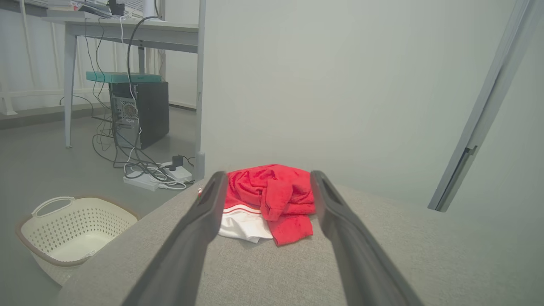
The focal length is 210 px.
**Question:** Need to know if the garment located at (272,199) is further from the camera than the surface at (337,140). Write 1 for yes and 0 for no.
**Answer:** 0

